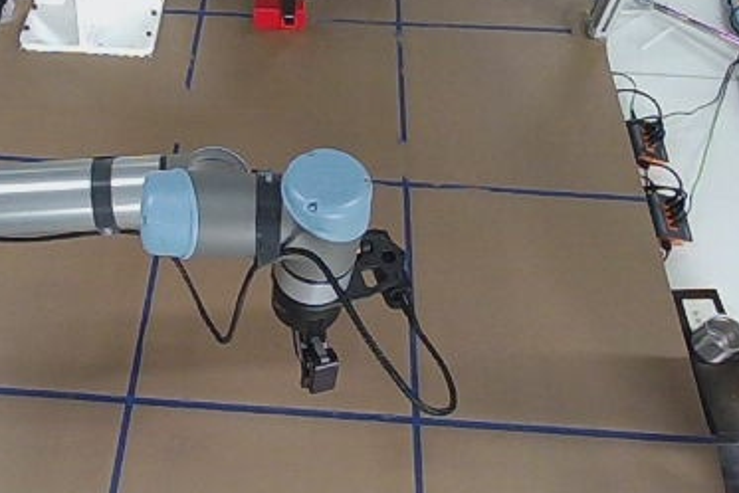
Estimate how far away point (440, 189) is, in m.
1.23
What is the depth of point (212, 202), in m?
0.60
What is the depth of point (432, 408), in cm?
101.9
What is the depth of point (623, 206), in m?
1.21
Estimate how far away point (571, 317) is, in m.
1.10
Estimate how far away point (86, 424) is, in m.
1.01
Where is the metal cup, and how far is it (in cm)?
(718, 337), 109.3 cm
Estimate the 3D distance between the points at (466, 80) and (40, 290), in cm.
85.0
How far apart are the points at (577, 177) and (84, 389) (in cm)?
87.4
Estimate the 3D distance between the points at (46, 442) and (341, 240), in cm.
60.3
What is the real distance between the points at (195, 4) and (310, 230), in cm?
101.2
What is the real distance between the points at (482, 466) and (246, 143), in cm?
64.5
